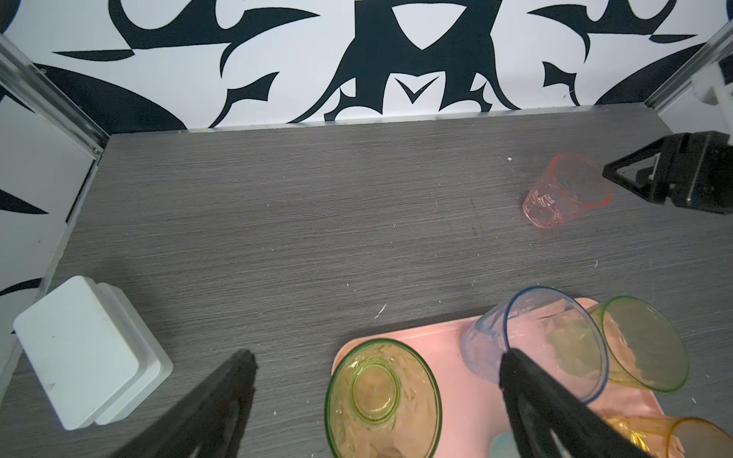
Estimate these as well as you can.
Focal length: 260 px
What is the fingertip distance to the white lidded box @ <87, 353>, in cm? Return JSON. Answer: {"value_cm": 34.2}
